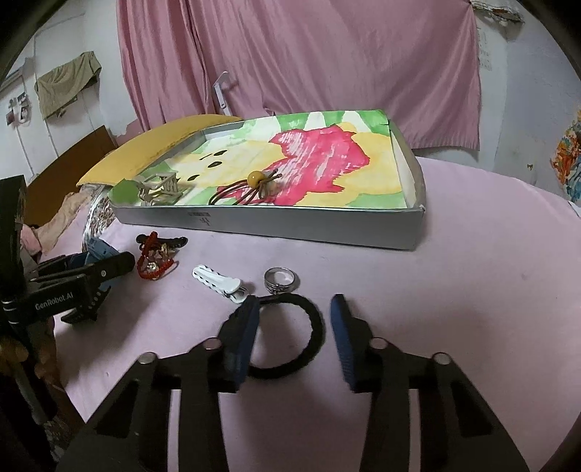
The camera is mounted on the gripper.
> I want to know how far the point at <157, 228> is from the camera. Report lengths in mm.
212 mm
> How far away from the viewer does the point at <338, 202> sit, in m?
0.187 m
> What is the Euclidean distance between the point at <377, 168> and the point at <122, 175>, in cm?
58.6 cm
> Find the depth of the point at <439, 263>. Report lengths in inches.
5.3 in
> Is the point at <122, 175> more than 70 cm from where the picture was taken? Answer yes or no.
no
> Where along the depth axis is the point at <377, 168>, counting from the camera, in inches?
8.8 in
